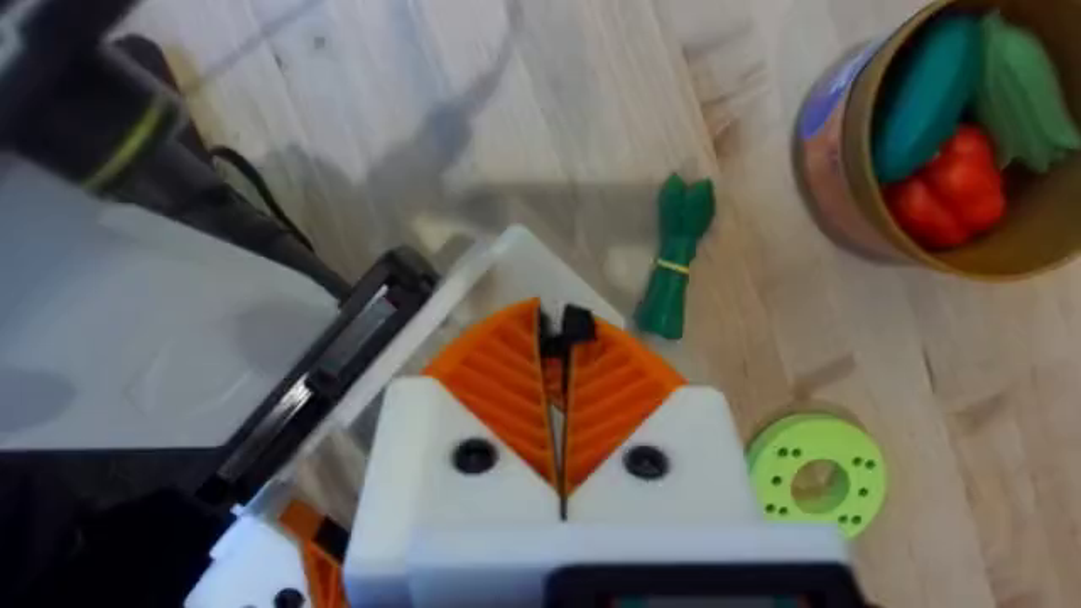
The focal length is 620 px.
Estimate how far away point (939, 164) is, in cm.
32.1
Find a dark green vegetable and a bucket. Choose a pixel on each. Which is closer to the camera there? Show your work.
Dark green vegetable: pixel (678, 254), depth: about 36.2 cm
Bucket: pixel (830, 152), depth: about 31.8 cm
Compare the depths: 31.8 < 36.2
Closer to the camera: bucket
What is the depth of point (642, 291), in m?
0.39
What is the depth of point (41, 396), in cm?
12.5
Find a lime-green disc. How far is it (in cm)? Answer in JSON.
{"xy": [816, 478], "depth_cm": 40.9}
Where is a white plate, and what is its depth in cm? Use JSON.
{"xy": [505, 269], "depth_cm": 20.5}
